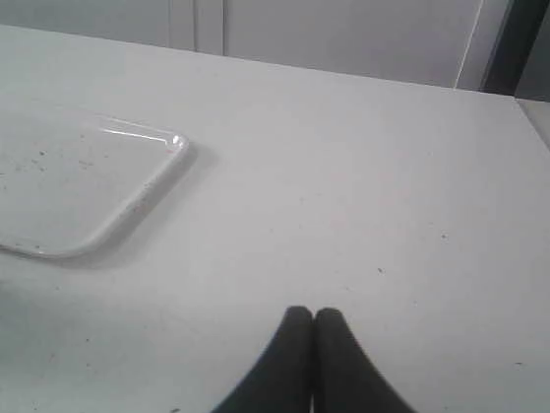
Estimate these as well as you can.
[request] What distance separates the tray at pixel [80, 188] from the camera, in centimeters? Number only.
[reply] 40.7
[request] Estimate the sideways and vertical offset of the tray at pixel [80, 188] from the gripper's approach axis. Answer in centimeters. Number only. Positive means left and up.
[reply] (19.0, -5.0)
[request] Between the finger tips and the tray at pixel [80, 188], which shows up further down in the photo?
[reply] the finger tips
